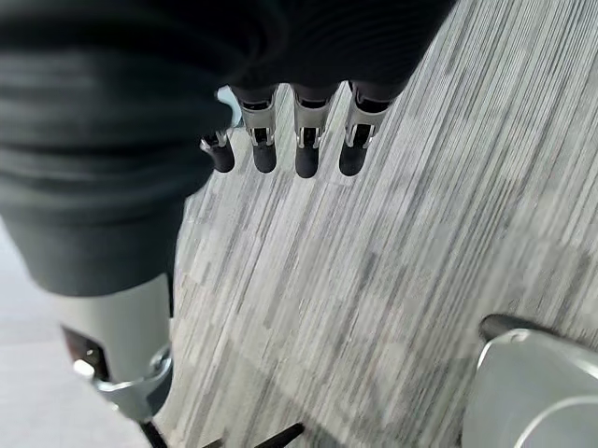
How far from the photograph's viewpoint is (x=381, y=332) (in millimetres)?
624

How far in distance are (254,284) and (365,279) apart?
34.3 cm

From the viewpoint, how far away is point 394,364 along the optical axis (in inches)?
23.59

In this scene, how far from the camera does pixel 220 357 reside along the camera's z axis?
91.3 cm

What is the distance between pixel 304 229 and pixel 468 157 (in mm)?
394

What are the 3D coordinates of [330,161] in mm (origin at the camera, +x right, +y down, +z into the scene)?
(119, -200, 766)

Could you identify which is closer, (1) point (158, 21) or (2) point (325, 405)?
(1) point (158, 21)

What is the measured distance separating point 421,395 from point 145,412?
2.023ft

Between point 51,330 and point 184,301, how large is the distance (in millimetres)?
713

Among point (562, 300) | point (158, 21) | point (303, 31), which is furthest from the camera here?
point (562, 300)

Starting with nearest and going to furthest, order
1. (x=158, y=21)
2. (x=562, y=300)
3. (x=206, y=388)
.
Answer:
1. (x=158, y=21)
2. (x=562, y=300)
3. (x=206, y=388)

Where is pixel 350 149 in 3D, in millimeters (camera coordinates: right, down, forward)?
(36, -48, 161)

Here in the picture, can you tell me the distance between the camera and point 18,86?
4.4cm

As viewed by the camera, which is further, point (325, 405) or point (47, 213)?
point (325, 405)

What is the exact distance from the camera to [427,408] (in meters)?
0.55

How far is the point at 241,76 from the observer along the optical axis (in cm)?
6.9

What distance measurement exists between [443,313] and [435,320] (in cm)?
2.0

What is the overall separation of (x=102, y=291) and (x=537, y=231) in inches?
25.03

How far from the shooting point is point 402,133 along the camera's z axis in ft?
2.16

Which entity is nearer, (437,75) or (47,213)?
(47,213)

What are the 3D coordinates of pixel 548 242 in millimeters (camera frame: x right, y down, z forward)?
(435, 8, 487)

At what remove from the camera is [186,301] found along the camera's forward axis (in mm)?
1057

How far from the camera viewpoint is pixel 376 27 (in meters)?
0.07
